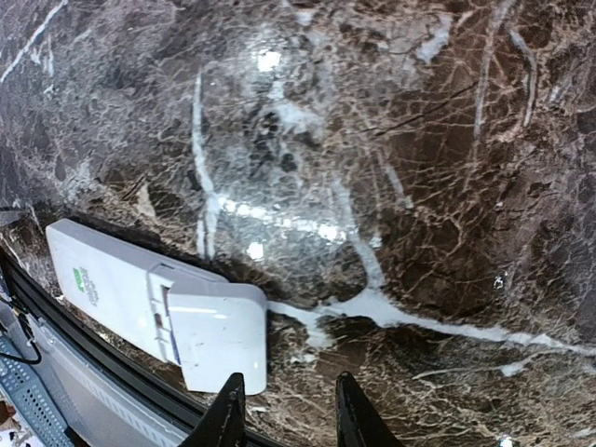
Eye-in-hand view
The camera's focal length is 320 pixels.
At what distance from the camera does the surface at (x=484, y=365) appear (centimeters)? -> Somewhere near 9.0 cm.
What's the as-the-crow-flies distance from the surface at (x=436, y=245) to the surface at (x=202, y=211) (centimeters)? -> Estimated: 8.3 cm.
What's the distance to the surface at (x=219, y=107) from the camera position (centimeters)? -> Somewhere near 10.1 cm.
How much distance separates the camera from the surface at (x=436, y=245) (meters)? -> It's 0.086 m away.
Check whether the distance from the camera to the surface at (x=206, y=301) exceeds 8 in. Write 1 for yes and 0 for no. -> 0
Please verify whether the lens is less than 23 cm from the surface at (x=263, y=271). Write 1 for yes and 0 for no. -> 1
